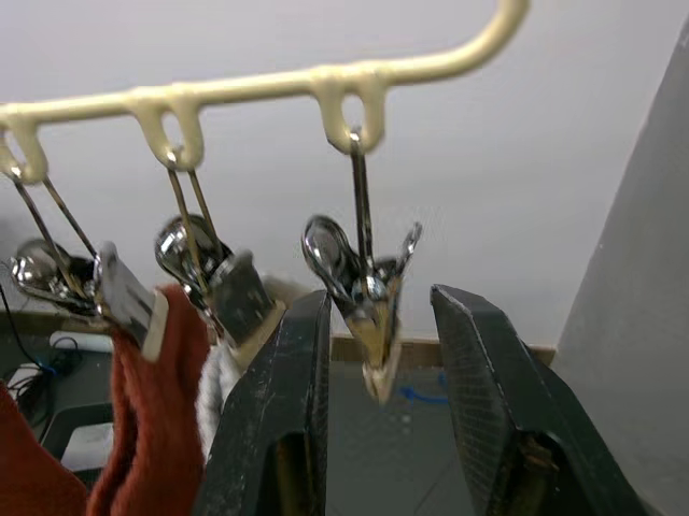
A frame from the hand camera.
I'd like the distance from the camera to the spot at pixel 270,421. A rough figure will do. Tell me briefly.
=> Approximately 62 millimetres.
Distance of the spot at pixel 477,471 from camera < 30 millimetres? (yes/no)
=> No
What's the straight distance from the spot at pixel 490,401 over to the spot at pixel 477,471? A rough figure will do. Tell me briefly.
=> 16 millimetres
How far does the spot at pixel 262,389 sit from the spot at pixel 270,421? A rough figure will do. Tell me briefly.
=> Around 7 millimetres.
